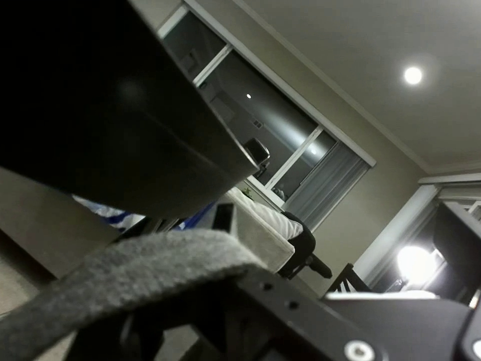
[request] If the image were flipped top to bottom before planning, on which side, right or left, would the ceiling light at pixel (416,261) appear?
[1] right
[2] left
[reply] [1]
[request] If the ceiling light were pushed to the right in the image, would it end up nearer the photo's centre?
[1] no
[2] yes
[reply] [1]
